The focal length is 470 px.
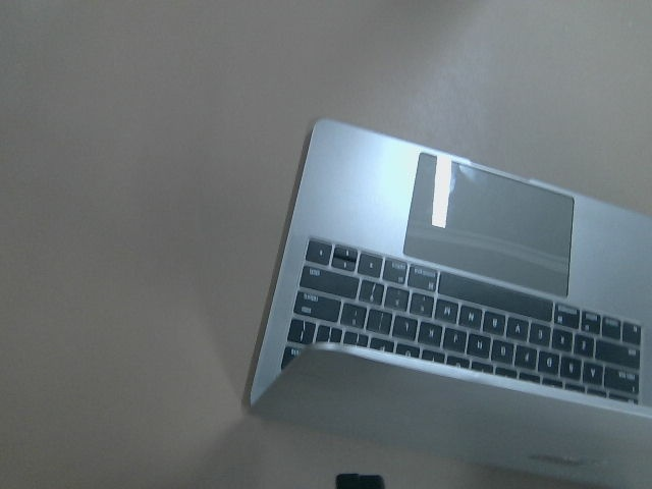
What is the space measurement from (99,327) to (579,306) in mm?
349

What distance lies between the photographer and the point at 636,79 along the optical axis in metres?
0.44

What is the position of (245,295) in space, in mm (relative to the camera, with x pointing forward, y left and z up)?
(328, 56, -34)

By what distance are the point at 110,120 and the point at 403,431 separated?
0.935 feet

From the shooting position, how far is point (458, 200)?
1.213 feet

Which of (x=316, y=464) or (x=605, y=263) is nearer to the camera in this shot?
(x=316, y=464)

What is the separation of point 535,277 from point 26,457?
1.202ft

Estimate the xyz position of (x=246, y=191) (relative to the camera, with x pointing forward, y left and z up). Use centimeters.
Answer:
(34.5, 5.9, 4.1)

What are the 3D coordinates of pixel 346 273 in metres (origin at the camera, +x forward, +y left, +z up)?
(0.340, -0.015, -0.019)

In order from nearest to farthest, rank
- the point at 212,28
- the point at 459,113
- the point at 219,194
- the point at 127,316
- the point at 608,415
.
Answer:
the point at 608,415, the point at 127,316, the point at 219,194, the point at 212,28, the point at 459,113

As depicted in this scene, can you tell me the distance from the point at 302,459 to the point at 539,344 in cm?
19.2

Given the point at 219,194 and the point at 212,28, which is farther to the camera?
the point at 212,28

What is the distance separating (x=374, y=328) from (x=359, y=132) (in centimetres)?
15.0

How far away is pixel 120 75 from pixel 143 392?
0.22 m

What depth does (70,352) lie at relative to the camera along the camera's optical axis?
299 millimetres

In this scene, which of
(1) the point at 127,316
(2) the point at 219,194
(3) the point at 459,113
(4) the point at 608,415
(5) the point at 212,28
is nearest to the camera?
(4) the point at 608,415

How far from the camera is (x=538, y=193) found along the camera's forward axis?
1.265 feet

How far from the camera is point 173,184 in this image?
0.34 meters

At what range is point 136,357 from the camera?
306 millimetres

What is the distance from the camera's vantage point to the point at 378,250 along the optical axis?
0.35 m

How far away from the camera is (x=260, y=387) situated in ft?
1.02

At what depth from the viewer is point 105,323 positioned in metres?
0.31

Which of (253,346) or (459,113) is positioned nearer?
(253,346)
